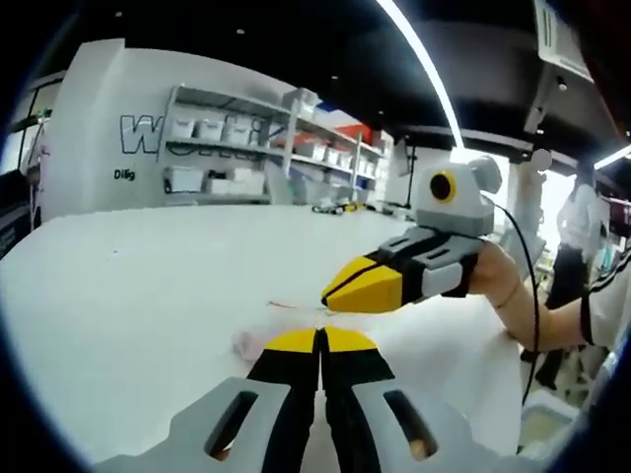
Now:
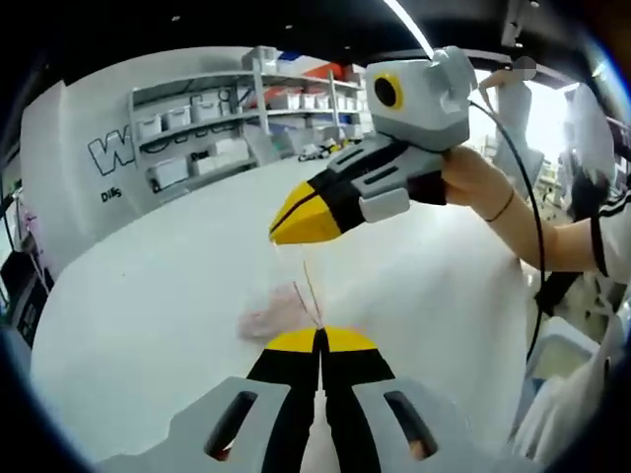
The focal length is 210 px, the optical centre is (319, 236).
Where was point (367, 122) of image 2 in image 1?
[382, 191]
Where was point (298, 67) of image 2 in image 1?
[332, 120]
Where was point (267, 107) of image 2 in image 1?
[293, 151]
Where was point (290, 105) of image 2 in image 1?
[314, 155]
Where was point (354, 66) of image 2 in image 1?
[382, 132]
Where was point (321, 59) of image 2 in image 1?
[355, 118]
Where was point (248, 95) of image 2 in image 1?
[280, 133]
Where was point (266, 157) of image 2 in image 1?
[280, 198]
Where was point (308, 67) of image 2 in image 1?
[340, 123]
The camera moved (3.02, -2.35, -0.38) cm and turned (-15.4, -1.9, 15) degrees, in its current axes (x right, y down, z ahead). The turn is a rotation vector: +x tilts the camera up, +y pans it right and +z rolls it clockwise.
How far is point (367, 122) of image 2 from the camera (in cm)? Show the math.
In image 1: (382, 191)
Lens distortion: too large to triangulate
Estimated depth ≈ 405.5 cm
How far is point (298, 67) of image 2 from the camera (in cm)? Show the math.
In image 1: (332, 120)
Lens distortion: too large to triangulate
Estimated depth ≈ 299.5 cm
